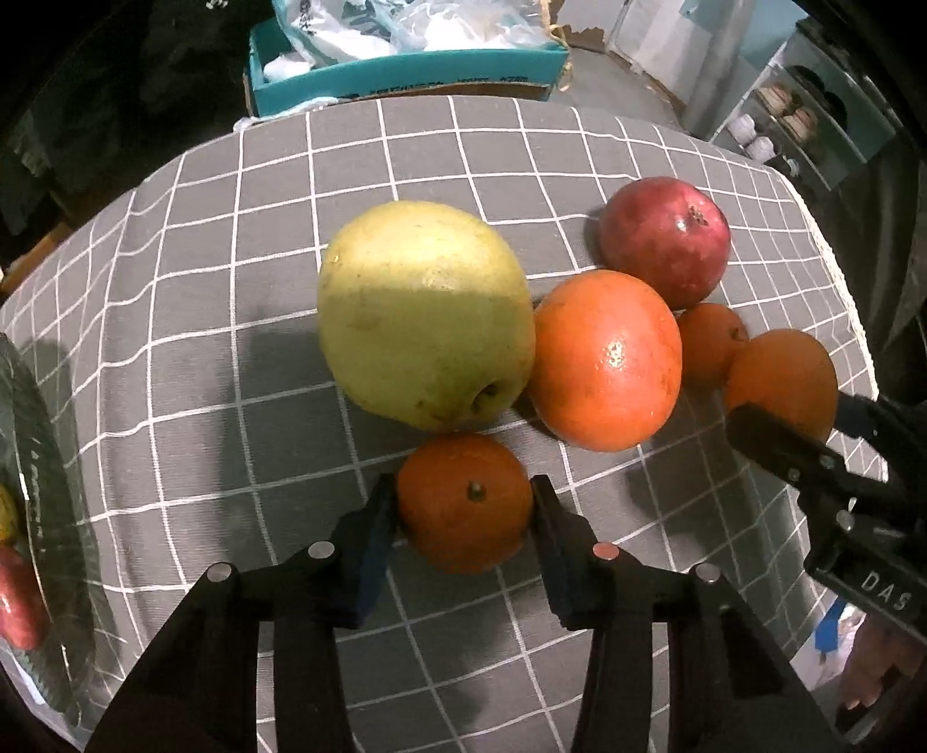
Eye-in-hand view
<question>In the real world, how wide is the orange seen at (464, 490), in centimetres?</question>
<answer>About 4 cm</answer>
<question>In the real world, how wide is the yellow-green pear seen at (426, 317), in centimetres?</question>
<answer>About 6 cm</answer>
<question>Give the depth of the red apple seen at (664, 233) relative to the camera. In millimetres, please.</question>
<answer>About 121 mm</answer>
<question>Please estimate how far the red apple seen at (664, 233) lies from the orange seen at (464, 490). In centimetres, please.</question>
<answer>About 13 cm</answer>
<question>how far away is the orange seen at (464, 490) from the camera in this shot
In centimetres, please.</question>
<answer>About 9 cm</answer>
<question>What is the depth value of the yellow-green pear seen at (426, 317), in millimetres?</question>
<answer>About 84 mm</answer>
